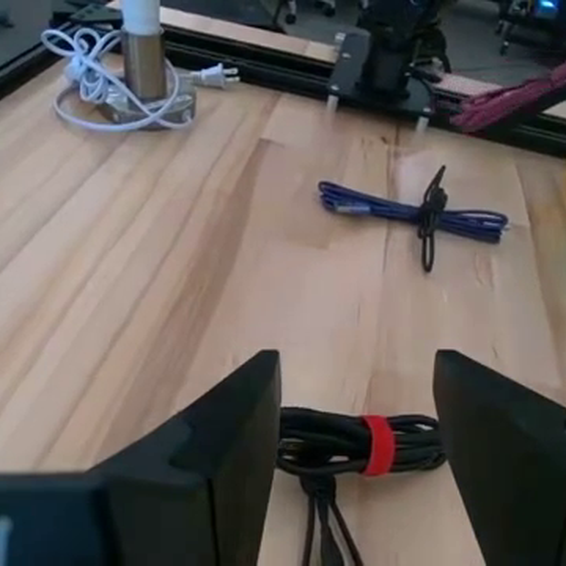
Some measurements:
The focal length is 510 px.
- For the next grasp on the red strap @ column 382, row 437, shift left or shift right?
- Right.
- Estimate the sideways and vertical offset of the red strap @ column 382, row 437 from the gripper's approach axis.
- Right 2.4 cm; down 10.5 cm.
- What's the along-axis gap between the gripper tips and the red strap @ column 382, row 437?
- 12.1 cm.
